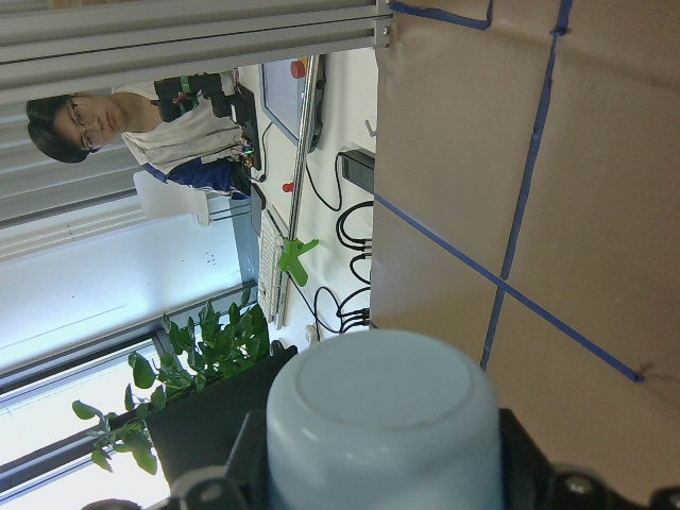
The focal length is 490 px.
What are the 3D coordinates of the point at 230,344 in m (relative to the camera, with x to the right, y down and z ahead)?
(-0.683, 0.548, 2.904)

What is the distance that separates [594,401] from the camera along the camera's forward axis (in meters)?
0.476

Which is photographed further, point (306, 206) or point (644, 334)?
point (306, 206)

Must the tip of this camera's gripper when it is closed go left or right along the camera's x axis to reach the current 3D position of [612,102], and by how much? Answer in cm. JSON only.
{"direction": "right", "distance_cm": 18.9}

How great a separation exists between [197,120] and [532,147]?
1.198 meters

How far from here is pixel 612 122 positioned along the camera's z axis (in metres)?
0.372

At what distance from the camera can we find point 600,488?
106mm

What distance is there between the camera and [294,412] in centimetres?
11.0

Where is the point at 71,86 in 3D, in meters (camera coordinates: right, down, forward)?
(-0.226, -0.136, 0.403)

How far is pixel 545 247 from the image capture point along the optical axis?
466 millimetres

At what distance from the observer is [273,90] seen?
97.7 cm

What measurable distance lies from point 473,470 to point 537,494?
21 mm

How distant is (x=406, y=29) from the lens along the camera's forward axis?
529 mm

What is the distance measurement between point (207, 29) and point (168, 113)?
76.4cm

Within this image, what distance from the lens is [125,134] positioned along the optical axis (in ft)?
4.680

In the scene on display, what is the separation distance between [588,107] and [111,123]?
126.1 centimetres

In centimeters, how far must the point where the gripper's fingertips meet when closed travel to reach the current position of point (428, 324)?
53.6

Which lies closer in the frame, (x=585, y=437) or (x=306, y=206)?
(x=585, y=437)

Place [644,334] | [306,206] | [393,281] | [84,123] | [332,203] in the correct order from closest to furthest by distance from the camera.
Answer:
[644,334], [393,281], [332,203], [306,206], [84,123]

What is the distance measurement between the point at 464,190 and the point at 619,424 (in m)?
0.272

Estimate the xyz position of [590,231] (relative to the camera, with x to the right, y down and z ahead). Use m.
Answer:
(0.209, -0.018, 0.420)

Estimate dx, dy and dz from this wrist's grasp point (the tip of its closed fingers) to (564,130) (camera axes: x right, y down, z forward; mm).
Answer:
(171, -162, 249)

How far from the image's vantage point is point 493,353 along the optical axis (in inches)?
22.99

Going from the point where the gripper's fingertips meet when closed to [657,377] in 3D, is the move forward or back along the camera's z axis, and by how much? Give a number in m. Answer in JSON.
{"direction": "forward", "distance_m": 0.250}

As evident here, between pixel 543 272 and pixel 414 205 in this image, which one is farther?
pixel 414 205

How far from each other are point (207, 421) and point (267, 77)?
69.0 centimetres

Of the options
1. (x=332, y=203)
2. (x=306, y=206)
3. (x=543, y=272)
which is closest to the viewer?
(x=543, y=272)
